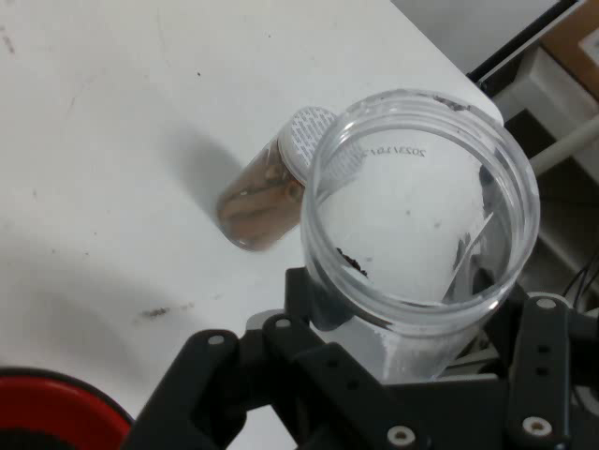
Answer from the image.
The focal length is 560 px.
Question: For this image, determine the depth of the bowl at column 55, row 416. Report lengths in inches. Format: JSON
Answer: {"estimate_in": 11.9}

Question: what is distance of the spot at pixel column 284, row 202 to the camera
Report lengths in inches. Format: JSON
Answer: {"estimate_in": 16.1}

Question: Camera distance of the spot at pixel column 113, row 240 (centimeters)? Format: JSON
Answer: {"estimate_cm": 40.6}

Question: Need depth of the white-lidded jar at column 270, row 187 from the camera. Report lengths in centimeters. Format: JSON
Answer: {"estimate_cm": 40.9}

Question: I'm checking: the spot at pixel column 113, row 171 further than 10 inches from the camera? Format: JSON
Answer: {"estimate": true}

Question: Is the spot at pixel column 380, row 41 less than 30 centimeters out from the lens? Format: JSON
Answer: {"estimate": false}

